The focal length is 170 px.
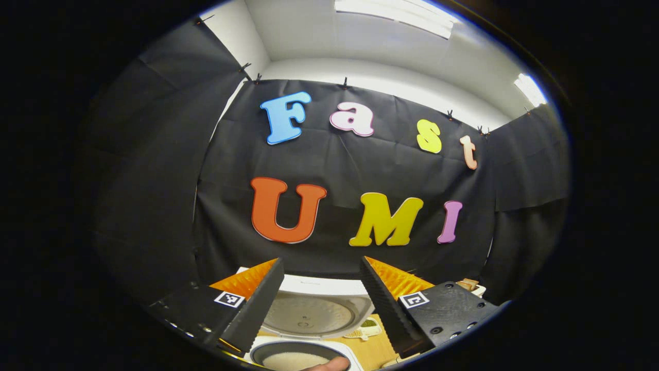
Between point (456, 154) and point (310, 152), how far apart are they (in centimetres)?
80.3

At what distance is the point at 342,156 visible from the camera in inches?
26.40

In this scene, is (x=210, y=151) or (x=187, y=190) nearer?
(x=187, y=190)

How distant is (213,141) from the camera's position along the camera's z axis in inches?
23.30

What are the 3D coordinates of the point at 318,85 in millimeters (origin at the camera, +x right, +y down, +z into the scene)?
(-50, -641, 727)

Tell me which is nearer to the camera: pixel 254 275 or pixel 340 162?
pixel 254 275

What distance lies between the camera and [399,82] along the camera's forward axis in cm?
84.0

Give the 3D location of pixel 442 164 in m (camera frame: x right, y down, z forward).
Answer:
(0.600, -0.149, 0.703)

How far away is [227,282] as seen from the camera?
3.13 inches

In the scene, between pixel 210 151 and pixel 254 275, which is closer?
pixel 254 275

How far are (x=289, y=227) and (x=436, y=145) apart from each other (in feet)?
2.83

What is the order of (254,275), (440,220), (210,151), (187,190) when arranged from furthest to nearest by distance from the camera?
(440,220) > (210,151) > (187,190) > (254,275)

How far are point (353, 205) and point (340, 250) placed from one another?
0.717ft

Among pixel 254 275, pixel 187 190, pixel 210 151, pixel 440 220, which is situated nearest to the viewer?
pixel 254 275

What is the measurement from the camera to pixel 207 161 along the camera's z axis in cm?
57.4

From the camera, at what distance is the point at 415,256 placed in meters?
0.66

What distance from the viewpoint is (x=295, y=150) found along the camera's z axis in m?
0.66

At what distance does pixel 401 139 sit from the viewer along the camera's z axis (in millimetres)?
710

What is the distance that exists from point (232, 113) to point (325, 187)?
624 mm

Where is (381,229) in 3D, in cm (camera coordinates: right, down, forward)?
(22.9, 19.7, 66.3)

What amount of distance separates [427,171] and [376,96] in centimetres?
53.6

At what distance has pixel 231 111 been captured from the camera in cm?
63.4

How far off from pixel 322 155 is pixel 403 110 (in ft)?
1.89
